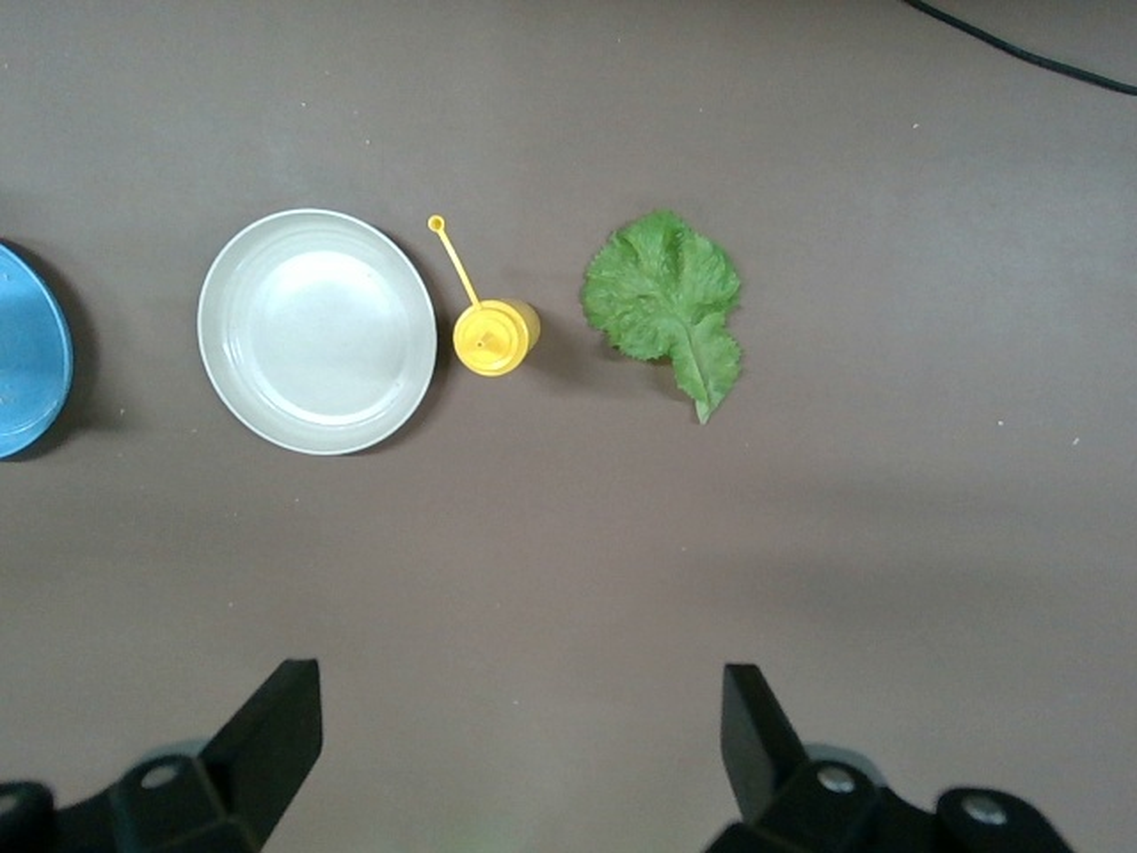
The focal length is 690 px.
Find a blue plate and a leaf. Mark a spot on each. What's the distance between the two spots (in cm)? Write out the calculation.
Blue plate: at (32, 327), depth ≈ 57.4 cm
Leaf: at (661, 285), depth ≈ 54.7 cm
Gap in the image plane ≈ 52.7 cm
Depth gap = 57.4 − 54.7 = 2.7 cm
Total distance = √(gap in the image plane² + depth gap²) = √(52.7² + 2.7²) = 52.8 cm
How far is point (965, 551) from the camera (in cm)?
58.7
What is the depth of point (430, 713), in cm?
63.9
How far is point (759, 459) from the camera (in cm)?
58.1
